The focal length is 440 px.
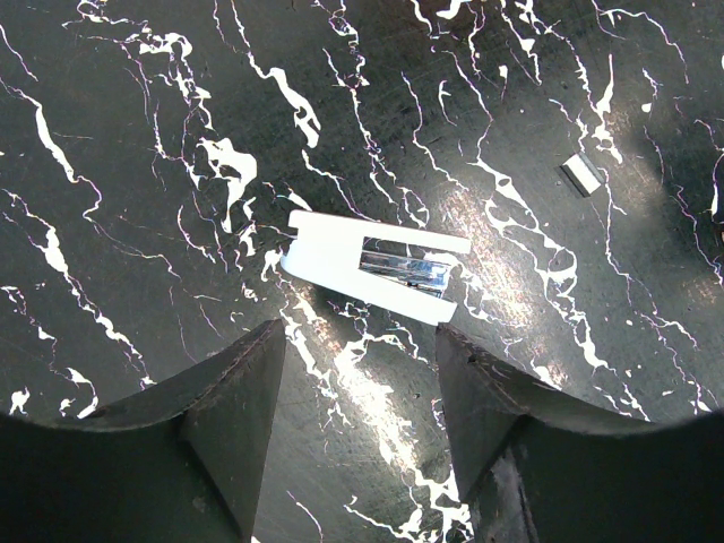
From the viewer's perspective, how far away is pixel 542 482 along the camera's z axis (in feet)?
0.204

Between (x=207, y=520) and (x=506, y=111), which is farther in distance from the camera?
(x=506, y=111)

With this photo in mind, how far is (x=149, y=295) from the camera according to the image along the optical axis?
27.8 centimetres

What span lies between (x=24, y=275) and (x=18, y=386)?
0.073 m

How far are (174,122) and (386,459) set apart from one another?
0.252 metres

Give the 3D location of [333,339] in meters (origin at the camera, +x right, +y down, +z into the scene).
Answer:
(-0.019, 0.041, 0.281)

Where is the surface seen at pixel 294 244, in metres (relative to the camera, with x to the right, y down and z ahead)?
(-0.039, -0.017, 0.248)

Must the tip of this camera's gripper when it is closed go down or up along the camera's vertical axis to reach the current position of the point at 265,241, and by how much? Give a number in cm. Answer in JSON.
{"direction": "up", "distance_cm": 4.1}

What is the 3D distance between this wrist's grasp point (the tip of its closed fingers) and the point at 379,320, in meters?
0.131

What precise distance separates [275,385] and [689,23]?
1.032 ft

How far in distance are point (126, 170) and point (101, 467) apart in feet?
0.867

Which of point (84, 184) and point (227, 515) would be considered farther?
point (84, 184)

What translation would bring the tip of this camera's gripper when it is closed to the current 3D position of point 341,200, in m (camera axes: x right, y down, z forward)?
(-0.012, -0.065, 0.123)

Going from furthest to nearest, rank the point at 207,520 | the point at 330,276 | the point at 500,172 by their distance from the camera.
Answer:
1. the point at 500,172
2. the point at 330,276
3. the point at 207,520

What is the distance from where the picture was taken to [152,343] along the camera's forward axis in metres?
0.281

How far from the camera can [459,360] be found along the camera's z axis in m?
0.113

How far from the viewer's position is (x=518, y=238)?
0.275m

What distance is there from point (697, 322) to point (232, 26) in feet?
1.129

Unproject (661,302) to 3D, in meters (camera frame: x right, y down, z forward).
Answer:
(0.190, 0.017, 0.279)

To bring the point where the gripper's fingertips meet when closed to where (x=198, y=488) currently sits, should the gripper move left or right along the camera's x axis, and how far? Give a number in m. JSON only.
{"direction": "left", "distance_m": 0.027}

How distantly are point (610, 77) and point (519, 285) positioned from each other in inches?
5.40

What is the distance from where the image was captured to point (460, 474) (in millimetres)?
113

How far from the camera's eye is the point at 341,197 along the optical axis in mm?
272

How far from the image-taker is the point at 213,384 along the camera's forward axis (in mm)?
91

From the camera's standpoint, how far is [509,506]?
0.076 meters

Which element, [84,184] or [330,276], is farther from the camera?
[84,184]

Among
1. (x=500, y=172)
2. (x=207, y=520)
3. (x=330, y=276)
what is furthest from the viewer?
(x=500, y=172)
